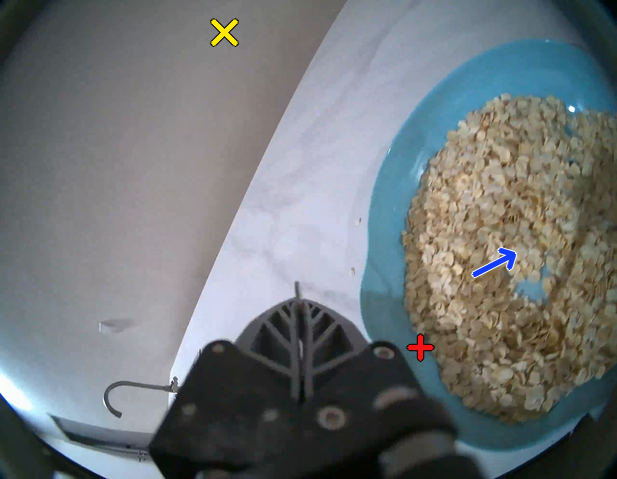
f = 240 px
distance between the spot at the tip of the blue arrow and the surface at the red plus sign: 3.2 inches
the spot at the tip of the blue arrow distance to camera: 4.7 inches
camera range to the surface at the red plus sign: 5.7 inches
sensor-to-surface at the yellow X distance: 23.2 inches
